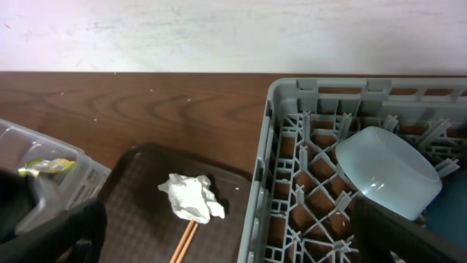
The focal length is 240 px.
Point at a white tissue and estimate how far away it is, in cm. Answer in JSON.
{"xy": [193, 201], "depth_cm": 39.6}
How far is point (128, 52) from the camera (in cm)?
56.5
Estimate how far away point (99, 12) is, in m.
0.473
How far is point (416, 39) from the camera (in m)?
0.357
